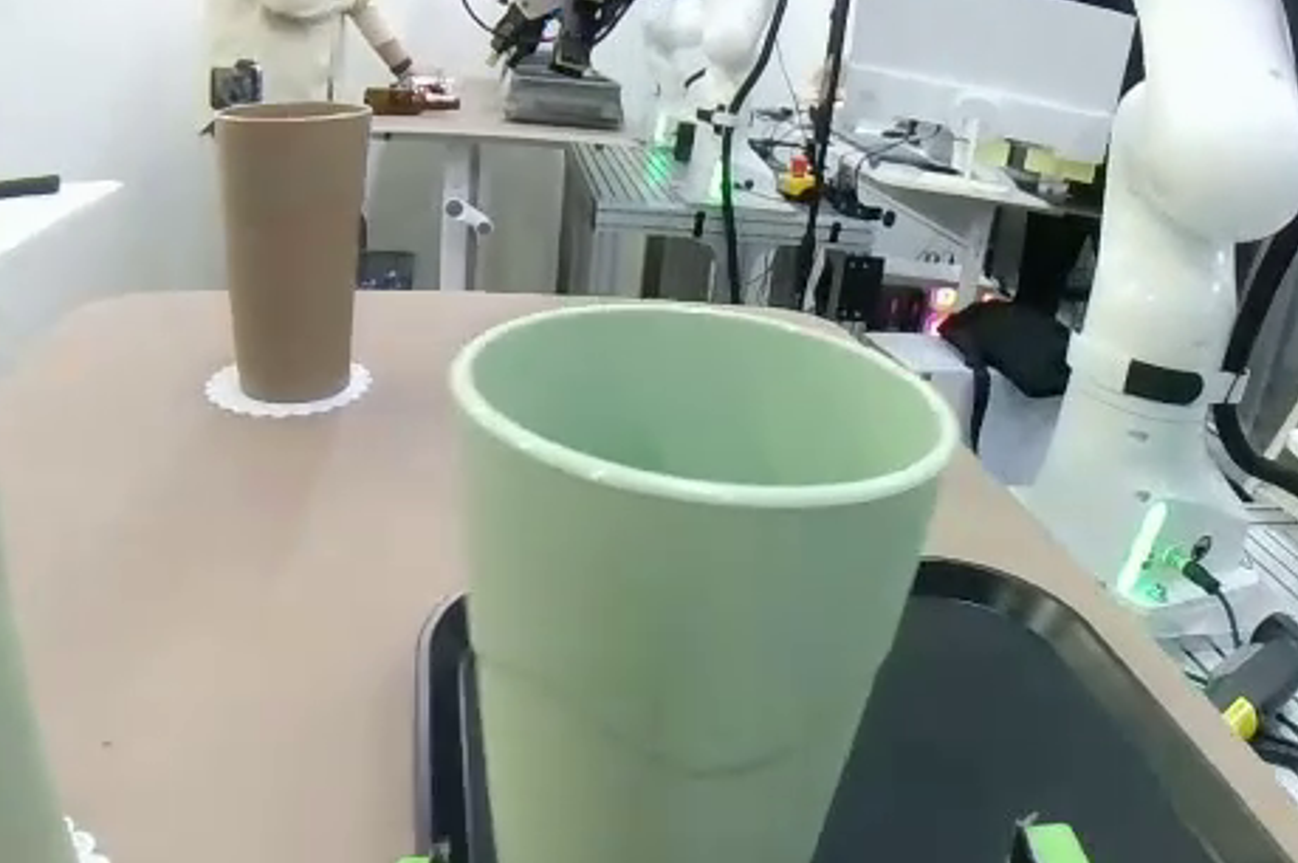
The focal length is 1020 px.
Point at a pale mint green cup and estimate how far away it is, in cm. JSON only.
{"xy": [602, 494], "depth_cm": 13.9}
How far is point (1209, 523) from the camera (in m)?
0.730
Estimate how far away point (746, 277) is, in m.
2.057
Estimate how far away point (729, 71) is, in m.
1.875
